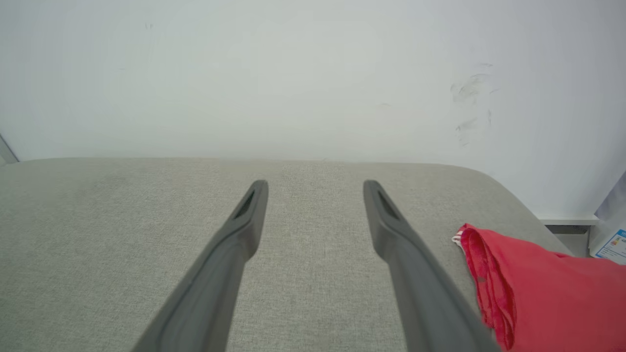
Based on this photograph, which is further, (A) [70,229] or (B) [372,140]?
(B) [372,140]

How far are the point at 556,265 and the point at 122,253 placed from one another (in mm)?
478

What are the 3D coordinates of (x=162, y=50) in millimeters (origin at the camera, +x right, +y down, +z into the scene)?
(-355, -288, 553)

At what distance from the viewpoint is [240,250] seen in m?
0.074

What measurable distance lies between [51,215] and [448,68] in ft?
2.554

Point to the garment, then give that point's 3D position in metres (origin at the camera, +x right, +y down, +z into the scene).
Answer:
(538, 288), at (0.206, 0.106, 0.204)

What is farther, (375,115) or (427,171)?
(375,115)

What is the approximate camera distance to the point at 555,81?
52.0cm

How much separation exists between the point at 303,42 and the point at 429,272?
0.561 metres

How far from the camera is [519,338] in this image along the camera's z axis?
0.572 ft

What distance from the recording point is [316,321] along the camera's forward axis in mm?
212

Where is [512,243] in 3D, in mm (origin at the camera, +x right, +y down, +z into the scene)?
(223, 79, 255)

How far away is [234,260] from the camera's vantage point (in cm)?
6.9

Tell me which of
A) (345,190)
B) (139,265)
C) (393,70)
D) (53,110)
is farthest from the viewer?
(53,110)

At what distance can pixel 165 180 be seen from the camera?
40.9 centimetres

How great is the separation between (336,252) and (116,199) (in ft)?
1.136

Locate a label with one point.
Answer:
[616,246]

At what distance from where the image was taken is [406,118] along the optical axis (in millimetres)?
591

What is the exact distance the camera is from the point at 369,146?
637 mm
